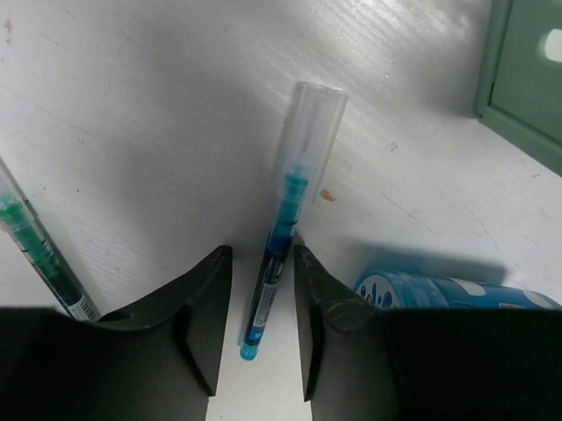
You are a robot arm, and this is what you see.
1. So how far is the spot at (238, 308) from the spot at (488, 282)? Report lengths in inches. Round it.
Estimated: 5 inches.
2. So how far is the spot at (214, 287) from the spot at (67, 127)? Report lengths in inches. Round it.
Estimated: 3 inches.
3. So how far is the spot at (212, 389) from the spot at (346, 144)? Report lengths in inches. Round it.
Estimated: 4 inches.
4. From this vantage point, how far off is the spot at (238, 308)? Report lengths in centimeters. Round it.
Somewhere near 17 centimeters.
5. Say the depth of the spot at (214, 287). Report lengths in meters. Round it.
About 0.11 meters.
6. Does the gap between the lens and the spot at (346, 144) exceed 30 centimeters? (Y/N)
N
